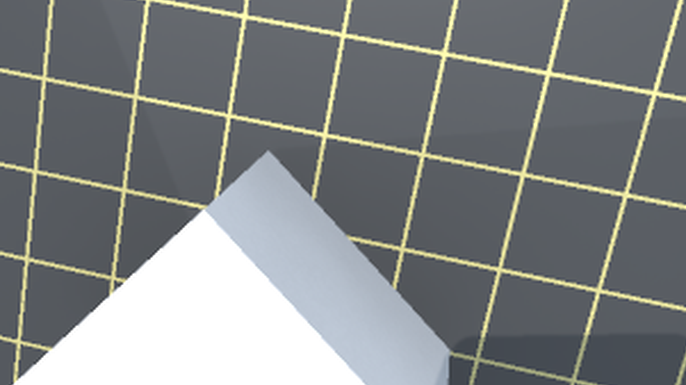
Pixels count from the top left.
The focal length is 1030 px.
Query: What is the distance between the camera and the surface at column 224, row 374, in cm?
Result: Around 13 cm.
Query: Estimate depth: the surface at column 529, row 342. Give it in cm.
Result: Approximately 17 cm.
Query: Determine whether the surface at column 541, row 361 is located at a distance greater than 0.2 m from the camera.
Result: no
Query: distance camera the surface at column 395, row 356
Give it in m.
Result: 0.15 m, roughly.
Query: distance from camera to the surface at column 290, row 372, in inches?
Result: It's 5 in away.
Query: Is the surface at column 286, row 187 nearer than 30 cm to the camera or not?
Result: yes
